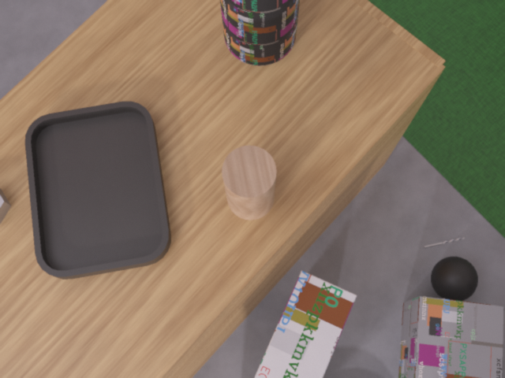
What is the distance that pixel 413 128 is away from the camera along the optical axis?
70.09 inches

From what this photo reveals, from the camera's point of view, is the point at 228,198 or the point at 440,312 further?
the point at 440,312

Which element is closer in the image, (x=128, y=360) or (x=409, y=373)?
(x=128, y=360)

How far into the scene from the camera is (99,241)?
55.2 cm

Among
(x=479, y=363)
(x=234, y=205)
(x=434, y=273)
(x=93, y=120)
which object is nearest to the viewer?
(x=234, y=205)

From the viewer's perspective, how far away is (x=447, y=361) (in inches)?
28.78

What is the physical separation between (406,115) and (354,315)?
313mm

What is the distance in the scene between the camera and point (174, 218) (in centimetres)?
56.0

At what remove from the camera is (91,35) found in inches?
23.82

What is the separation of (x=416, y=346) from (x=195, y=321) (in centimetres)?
31.6

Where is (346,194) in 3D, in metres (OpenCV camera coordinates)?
(0.105, 0.007, 0.731)

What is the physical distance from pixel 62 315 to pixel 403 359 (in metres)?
0.439

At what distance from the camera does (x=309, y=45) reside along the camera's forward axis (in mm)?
600

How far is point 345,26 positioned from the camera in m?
0.605

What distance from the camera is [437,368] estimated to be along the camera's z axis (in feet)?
2.393

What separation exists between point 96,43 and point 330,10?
0.715 feet

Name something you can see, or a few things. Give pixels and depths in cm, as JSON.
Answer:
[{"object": "tray", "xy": [96, 190], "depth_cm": 56.4}, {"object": "cylinder", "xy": [249, 182], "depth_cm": 48.6}]

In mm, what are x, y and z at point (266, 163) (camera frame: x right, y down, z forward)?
(10, -19, 490)
